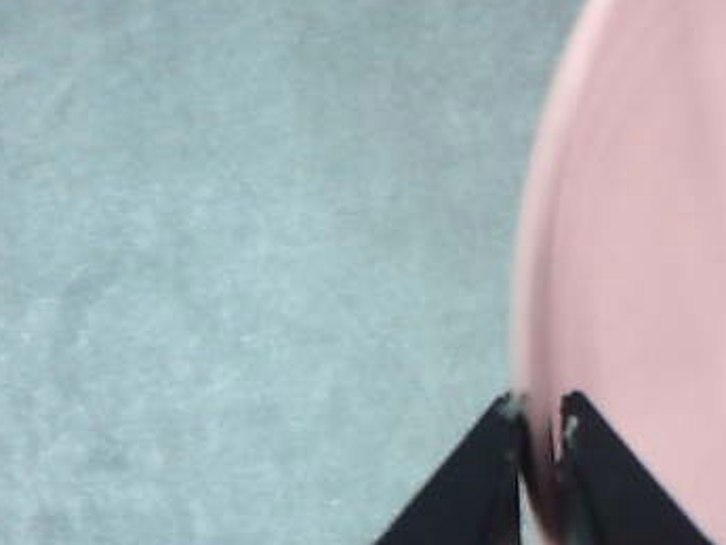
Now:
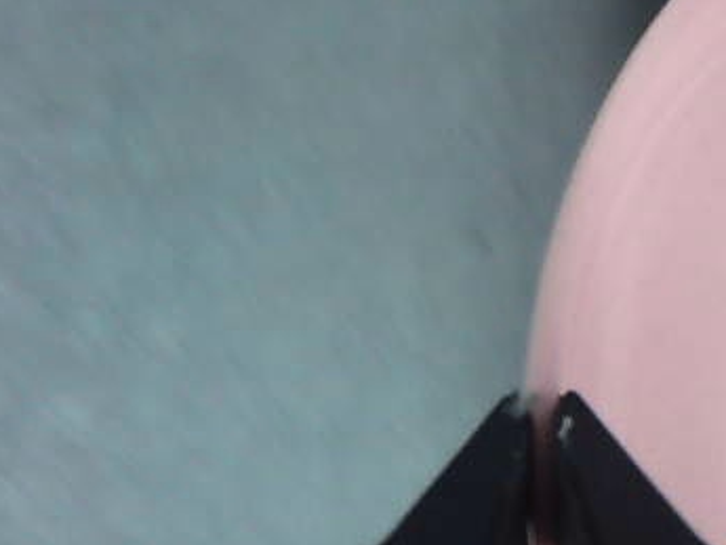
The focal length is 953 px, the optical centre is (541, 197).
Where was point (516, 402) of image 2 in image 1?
on the gripper
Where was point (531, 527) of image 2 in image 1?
on the gripper
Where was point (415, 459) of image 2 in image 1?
out of view
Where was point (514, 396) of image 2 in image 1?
on the gripper
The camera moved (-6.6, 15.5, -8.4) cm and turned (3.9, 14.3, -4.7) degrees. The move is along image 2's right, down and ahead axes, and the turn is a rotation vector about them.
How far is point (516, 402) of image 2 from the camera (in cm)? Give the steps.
Same point in image 1: it moves with the camera, so can't triangulate
Estimated depth ≈ 11.8 cm
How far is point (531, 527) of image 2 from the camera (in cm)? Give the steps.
Same point in image 1: it moves with the camera, so can't triangulate
Estimated depth ≈ 10.8 cm
